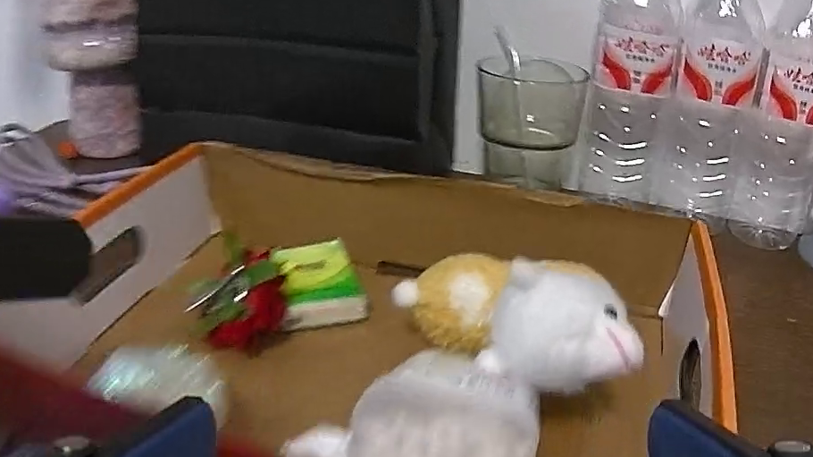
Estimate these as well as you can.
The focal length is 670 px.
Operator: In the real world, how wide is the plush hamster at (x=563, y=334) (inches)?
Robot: Around 2.5 in across.
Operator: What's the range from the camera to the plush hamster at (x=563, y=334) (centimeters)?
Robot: Approximately 24.7 cm.
